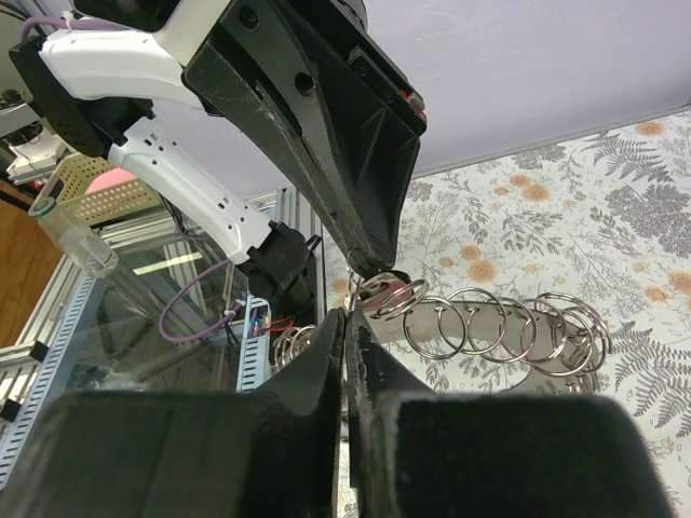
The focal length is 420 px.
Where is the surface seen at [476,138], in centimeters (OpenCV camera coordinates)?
(24.5, -24.1, 81.1)

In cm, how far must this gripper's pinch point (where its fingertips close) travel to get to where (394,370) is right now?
5.9

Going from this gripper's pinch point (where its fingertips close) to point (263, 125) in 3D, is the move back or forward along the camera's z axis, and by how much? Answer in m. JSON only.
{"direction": "forward", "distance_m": 0.030}

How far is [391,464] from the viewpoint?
32 mm

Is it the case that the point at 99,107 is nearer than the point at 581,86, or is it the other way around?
the point at 99,107

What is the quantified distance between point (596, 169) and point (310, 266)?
1.598 feet

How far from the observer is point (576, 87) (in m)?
0.743

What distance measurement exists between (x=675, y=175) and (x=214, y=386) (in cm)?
75.1

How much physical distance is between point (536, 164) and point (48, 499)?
793 millimetres

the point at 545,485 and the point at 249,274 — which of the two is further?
the point at 249,274

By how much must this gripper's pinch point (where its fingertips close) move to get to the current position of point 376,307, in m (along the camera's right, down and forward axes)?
(0.011, -0.002, 0.017)

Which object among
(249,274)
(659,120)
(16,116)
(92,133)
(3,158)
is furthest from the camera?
(3,158)

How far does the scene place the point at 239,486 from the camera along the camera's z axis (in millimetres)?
30

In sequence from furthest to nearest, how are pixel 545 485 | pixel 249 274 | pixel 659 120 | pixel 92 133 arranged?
pixel 659 120 → pixel 249 274 → pixel 92 133 → pixel 545 485

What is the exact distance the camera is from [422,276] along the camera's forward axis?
2.053 feet

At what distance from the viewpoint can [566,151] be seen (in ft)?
2.364

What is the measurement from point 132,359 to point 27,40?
47.2 centimetres

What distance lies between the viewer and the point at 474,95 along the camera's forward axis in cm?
74.4

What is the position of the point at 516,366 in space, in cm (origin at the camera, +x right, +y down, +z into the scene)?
(19.9, 12.2, 50.1)

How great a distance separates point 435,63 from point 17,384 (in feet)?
2.867

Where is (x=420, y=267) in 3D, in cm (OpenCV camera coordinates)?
(10.7, 0.5, 64.0)

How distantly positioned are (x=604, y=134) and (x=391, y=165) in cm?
69.4

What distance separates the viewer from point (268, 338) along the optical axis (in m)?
0.624

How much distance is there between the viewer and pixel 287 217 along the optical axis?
79.6cm

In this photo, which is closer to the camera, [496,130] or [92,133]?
[92,133]

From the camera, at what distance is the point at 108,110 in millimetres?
437

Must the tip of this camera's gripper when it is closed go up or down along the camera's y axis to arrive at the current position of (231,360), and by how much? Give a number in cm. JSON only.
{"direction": "down", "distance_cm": 12.5}
